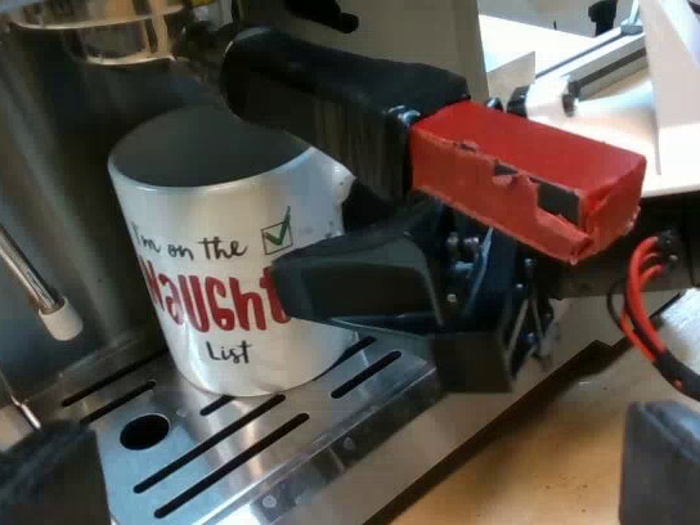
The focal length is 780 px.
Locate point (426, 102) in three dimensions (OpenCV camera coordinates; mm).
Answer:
(17, -36, 176)

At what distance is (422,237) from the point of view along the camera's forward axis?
233 millimetres

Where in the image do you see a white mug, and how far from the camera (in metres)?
(218, 239), 0.268 metres

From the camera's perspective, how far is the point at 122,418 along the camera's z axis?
0.307 meters

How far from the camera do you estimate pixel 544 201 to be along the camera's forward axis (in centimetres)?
14.8

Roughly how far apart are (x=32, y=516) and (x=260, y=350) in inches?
7.94

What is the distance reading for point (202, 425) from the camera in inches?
11.80

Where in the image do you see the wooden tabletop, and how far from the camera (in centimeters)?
(525,485), 32.7 centimeters

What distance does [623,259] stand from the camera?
0.258 metres

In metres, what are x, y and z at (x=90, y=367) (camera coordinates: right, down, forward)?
(-0.112, 0.045, 0.335)

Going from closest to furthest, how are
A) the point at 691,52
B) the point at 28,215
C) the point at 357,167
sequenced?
the point at 357,167 < the point at 691,52 < the point at 28,215

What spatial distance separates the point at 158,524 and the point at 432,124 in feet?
0.562

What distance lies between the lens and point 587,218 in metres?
0.144

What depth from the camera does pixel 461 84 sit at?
0.181 m

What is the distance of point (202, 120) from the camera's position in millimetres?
309

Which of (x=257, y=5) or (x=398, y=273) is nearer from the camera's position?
(x=398, y=273)

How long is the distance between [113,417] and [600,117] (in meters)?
0.212

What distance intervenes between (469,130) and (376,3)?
22.7cm

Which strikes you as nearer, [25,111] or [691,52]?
[691,52]
